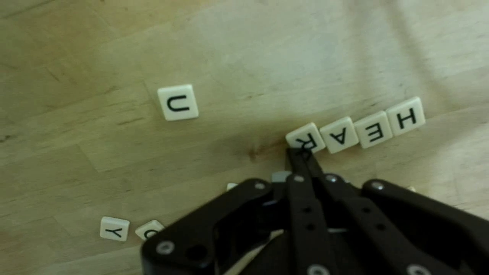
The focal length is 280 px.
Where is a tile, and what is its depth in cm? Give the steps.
Location: (340, 138)
Endpoints: (324, 141), (354, 129)
Apparent span = sqrt((354 - 324)**2 + (141 - 129)**2) = 32 px
Real span ~ 1.8 cm
Distance = focal length * real span / apparent span = 280 * 1.8 / 32 = 15.8 cm
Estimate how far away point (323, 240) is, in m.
0.080
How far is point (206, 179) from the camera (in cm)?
18.4
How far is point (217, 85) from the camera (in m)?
0.151
